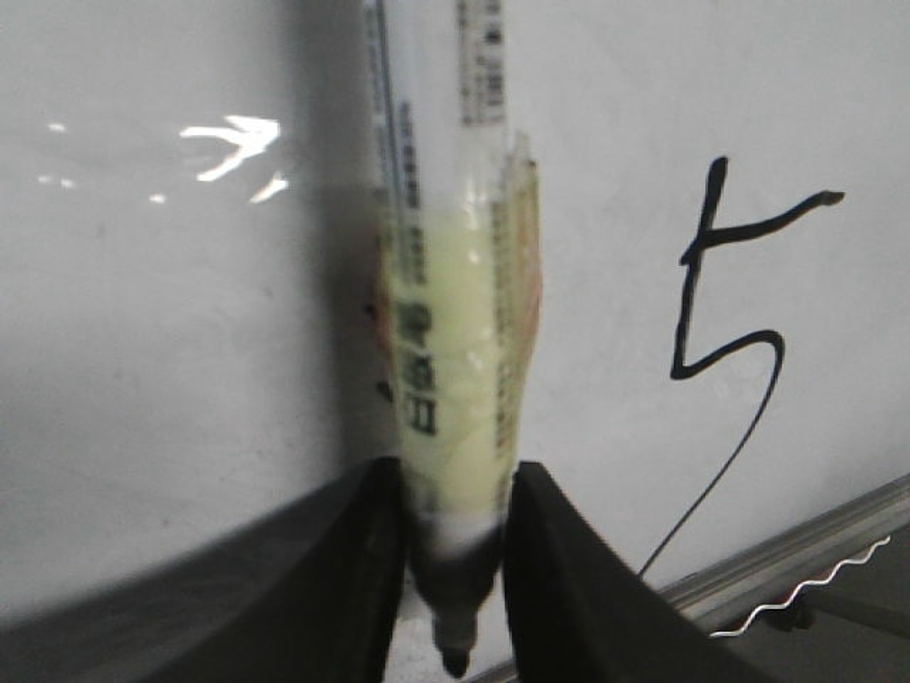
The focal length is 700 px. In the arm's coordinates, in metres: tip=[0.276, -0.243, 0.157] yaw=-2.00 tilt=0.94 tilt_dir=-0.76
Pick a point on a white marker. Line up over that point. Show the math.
White marker: at (455, 327)
Going straight down, the gripper lands at: (453, 512)
Error right in the picture ≈ -0.022 m
Error up in the picture ≈ 0.007 m
Picture right, in the arm's axes = (cos(yaw), sin(yaw)) = (cos(-2.00), sin(-2.00)) = (-0.416, -0.909)
Picture up, in the arm's axes = (-sin(yaw), cos(yaw)) = (0.909, -0.416)
Move = error right · picture right + error up · picture up = -0.022 · (-0.416, -0.909) + 0.007 · (0.909, -0.416) = (0.016, 0.017) m
Target = tip + move = (0.276, -0.243) + (0.016, 0.017) = (0.292, -0.226) m
Distance to move = √(0.016² + 0.017²) = 0.023 m
Lined up before moving (within 0.02 m)? 0.023 ≥ 0.02, so no
